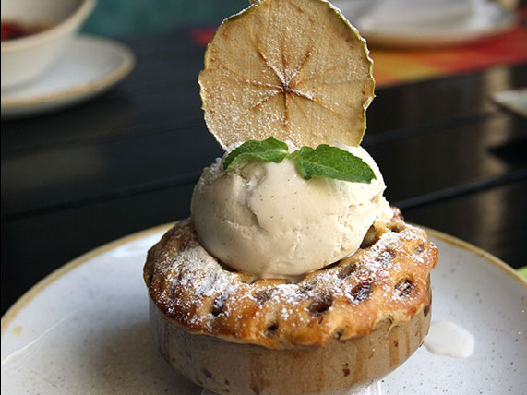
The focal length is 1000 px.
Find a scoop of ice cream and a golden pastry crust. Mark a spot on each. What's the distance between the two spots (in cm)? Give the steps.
Scoop of ice cream: pixel (283, 217), depth ~ 39.5 cm
Golden pastry crust: pixel (288, 303), depth ~ 38.0 cm
Difference across the image ~ 3.2 cm
Depth difference = 39.5 - 38.0 = 1.5 cm
Distance = sqrt(difference across the image**2 + depth difference**2) = sqrt(3.2**2 + 1.5**2) = 3.5 cm
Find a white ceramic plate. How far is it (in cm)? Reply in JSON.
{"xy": [425, 31], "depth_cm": 96.0}
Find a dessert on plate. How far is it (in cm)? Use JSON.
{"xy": [288, 222], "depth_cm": 39.6}
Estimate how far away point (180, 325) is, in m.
0.383
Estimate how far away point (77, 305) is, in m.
0.472
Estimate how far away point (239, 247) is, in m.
0.402
